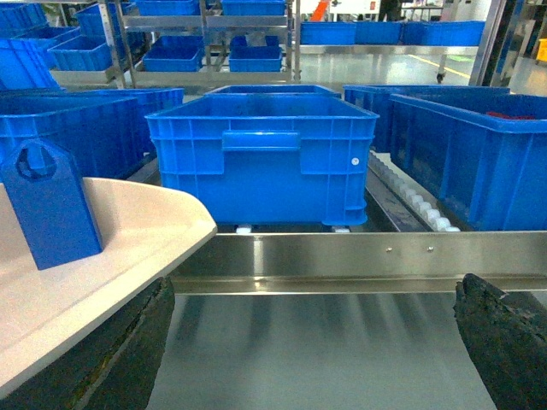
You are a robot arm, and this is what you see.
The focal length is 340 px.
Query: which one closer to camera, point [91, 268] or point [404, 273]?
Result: point [91, 268]
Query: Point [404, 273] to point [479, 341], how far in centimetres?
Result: 40.4
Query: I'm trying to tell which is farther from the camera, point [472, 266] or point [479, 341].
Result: point [472, 266]
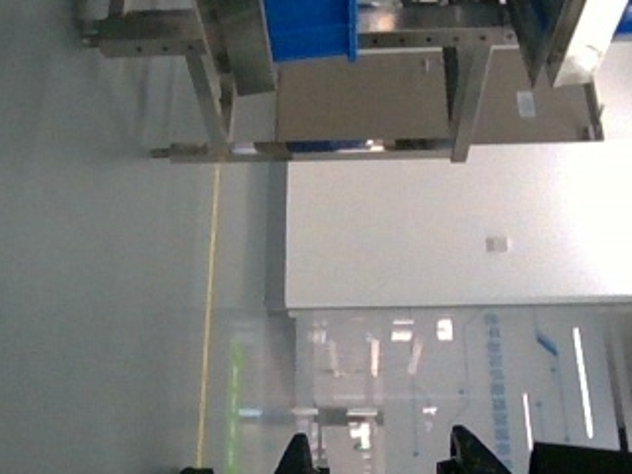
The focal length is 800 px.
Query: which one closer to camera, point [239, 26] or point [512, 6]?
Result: point [239, 26]
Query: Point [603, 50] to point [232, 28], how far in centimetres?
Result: 61.7
